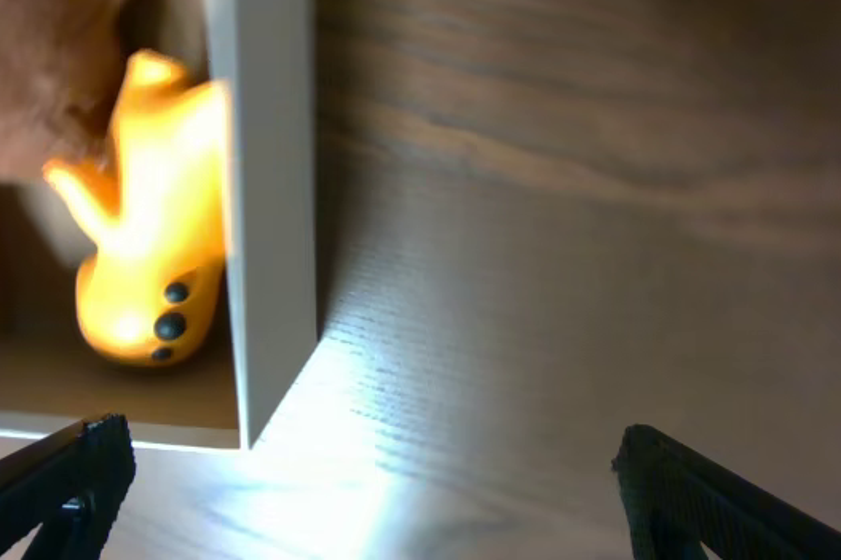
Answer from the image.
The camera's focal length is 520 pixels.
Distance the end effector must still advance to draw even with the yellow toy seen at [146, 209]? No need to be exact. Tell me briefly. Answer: Still 13cm.
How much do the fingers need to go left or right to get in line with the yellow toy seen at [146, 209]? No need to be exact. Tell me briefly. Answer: 9cm to the left, roughly.
